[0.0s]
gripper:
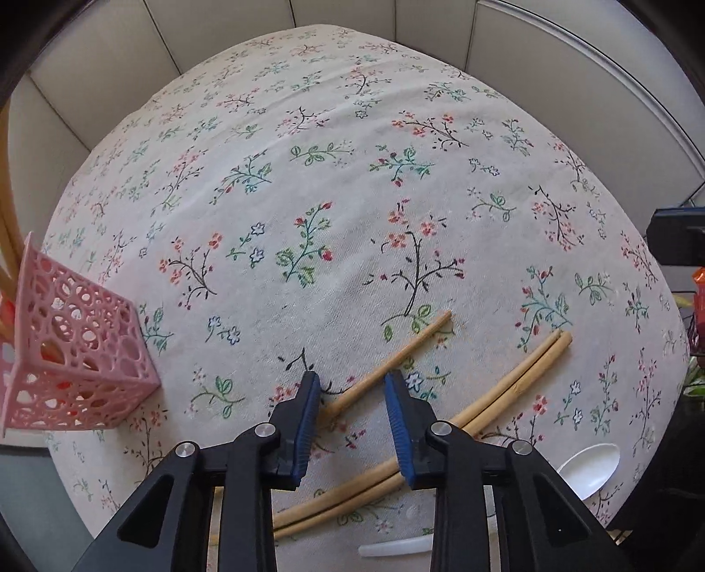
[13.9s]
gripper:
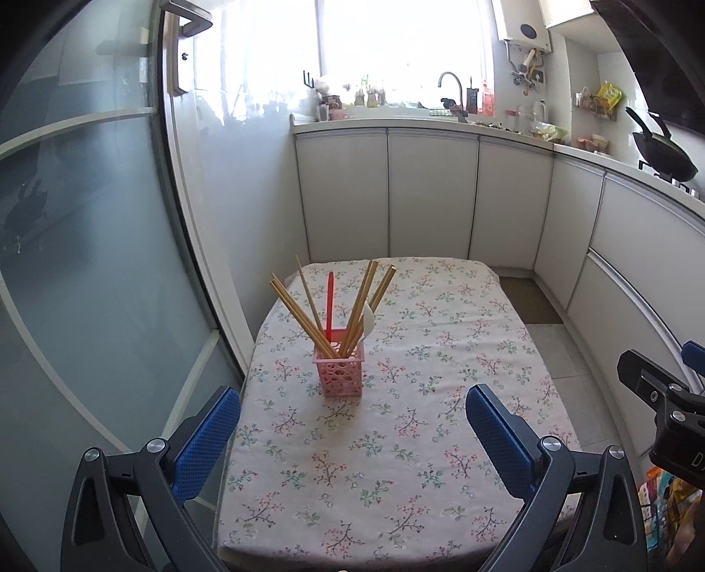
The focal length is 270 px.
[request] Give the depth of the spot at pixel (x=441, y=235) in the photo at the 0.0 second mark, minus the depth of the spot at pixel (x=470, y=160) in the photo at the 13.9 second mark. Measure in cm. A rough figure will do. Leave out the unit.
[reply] -84
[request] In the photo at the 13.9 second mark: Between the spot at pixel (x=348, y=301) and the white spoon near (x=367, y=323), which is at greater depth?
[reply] spot at pixel (x=348, y=301)
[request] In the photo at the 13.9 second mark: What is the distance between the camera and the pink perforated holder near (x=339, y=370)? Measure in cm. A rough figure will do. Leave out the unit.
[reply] 42
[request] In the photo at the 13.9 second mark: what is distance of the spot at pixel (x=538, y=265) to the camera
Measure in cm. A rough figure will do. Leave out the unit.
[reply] 120
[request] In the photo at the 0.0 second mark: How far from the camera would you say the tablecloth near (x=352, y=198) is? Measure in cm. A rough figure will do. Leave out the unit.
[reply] 16
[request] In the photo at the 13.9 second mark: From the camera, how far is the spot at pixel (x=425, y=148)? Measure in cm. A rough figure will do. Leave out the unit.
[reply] 99
